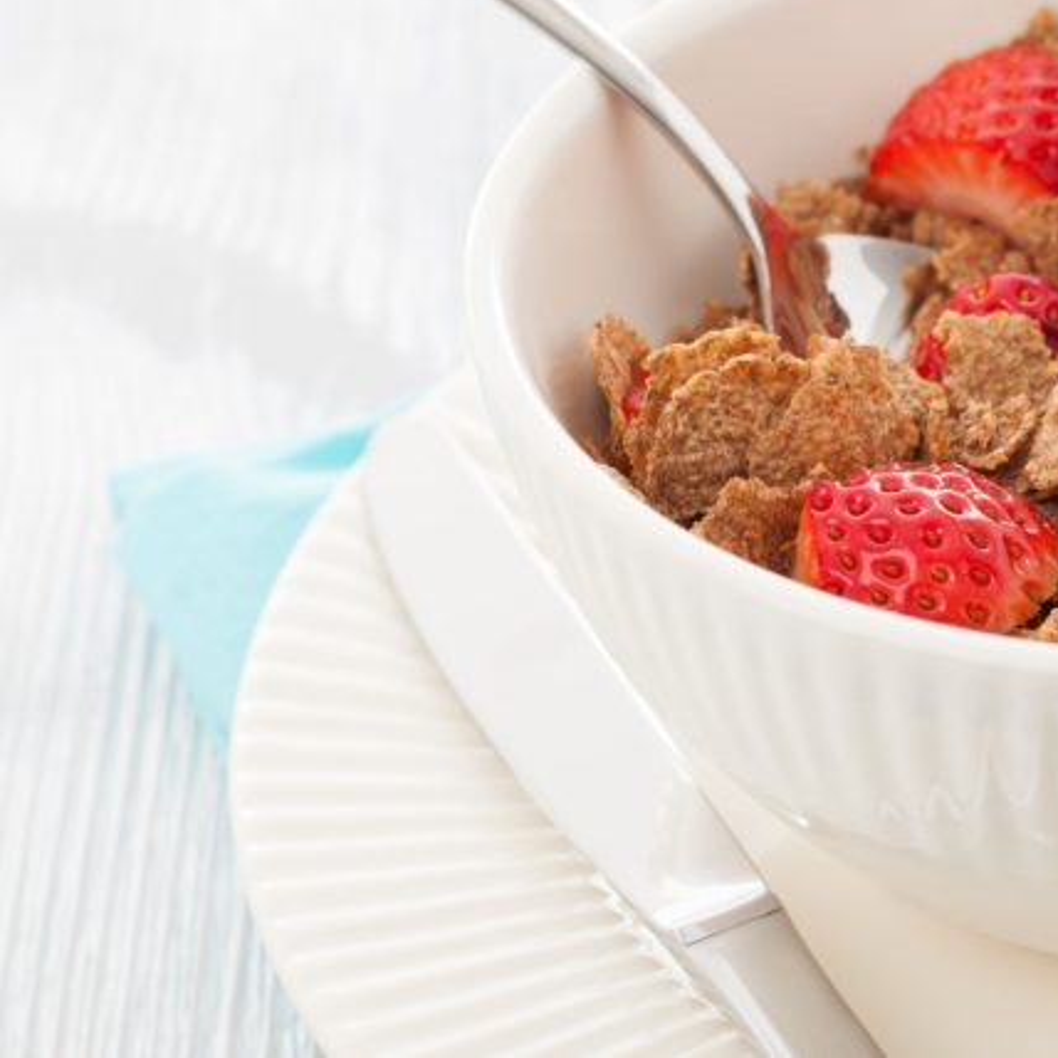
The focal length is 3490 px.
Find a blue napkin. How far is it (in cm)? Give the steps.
Pixel: (221, 550)
Edges: (176, 671), (270, 448)
Size in the image = √((270 − 176)² + (671 − 448)²) = 242 px
True size ≈ 3.7 cm
Distance from the camera = focal length × true size / size in the image = 3490 × 3.7 / 242 = 53.4 cm
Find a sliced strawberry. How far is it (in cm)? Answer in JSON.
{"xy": [930, 545], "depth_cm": 39.4}
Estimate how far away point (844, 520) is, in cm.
39.8
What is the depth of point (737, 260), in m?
0.469
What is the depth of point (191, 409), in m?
0.609
